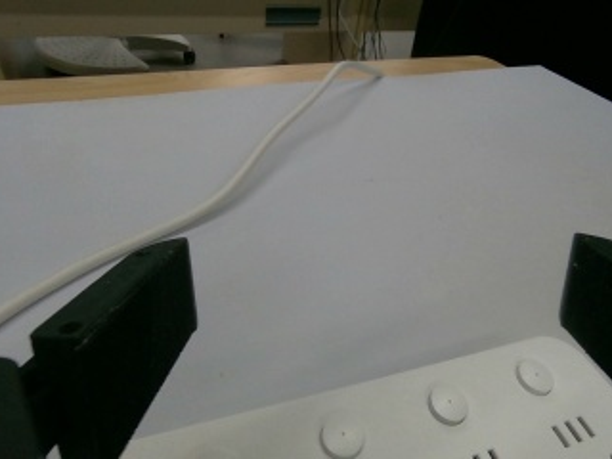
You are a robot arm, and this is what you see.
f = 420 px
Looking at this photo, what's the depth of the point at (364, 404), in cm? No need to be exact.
Around 15 cm.
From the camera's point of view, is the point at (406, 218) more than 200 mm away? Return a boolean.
true
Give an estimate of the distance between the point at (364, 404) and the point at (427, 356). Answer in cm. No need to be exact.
About 7 cm, straight-line.
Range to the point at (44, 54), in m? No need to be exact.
Roughly 1.54 m from the viewpoint.
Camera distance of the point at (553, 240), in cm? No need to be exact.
Roughly 28 cm from the viewpoint.
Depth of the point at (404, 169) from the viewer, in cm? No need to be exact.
32 cm, roughly.
